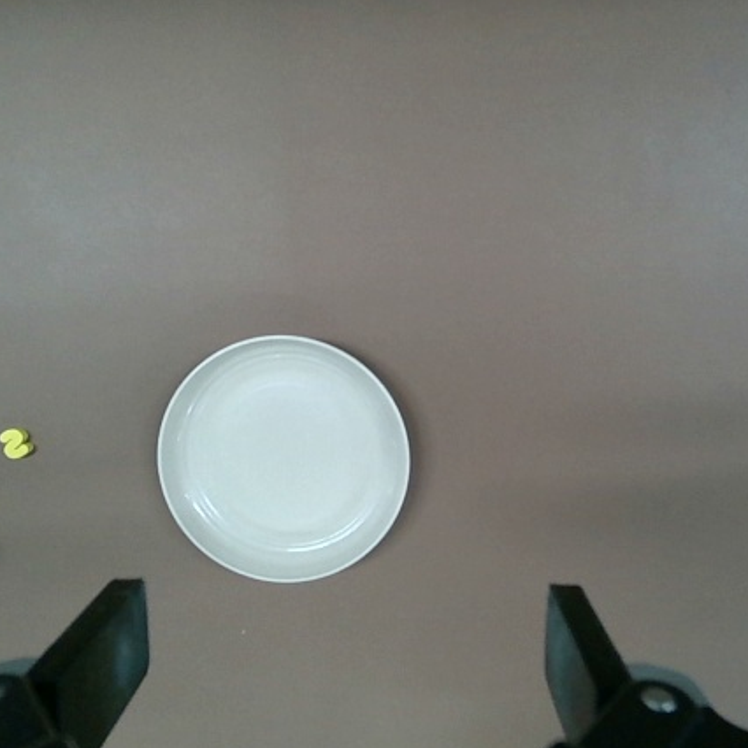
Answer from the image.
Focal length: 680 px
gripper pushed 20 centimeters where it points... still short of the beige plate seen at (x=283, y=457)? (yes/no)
yes
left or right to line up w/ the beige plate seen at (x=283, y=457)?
For the beige plate seen at (x=283, y=457), it's left.
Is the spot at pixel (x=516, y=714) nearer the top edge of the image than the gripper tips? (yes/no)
No.
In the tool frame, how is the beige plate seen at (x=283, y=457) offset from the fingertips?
The gripper should go 7.8 centimeters left, 7.1 centimeters down and 38.4 centimeters forward.
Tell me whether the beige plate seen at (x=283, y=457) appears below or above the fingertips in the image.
The beige plate seen at (x=283, y=457) appears above the fingertips in the image.
